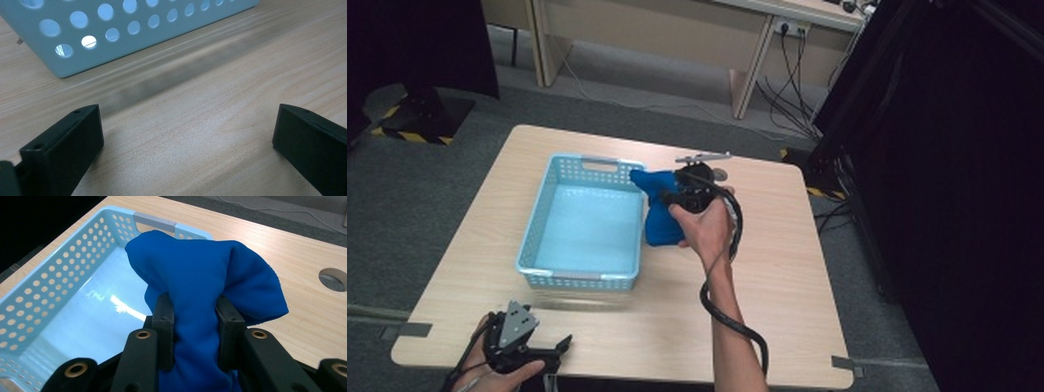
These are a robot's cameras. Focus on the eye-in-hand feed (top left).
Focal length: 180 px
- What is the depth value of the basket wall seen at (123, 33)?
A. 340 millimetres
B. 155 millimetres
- B
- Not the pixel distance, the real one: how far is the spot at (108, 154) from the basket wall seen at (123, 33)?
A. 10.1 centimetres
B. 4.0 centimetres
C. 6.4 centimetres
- A
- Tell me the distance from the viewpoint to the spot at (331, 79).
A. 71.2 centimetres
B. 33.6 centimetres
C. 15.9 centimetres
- C
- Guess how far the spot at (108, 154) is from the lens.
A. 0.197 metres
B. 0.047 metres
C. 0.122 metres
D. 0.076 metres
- C
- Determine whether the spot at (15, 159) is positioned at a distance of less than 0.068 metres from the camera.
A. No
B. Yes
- A
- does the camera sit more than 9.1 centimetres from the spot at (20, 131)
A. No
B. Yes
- B
